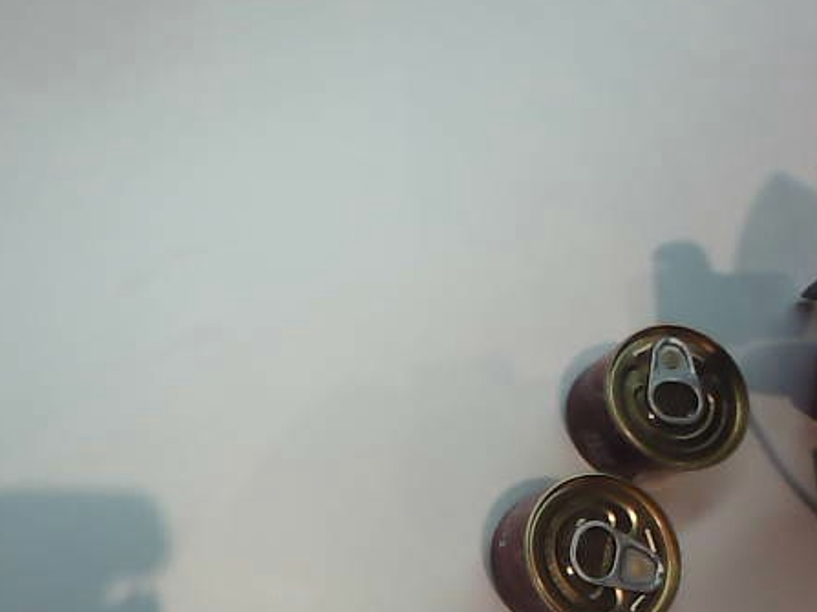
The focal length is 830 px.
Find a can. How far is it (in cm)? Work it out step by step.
Pixel: (585, 554)
Edges: (490, 557), (679, 557)
Span in the image = 679 − 490 = 189 px
Physical span ≈ 6.2 cm
Distance = focal length × physical span / span in the image = 830 × 6.2 / 189 = 27.2 cm
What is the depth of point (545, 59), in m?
0.377
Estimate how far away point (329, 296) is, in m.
0.327
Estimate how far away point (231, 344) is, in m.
0.315
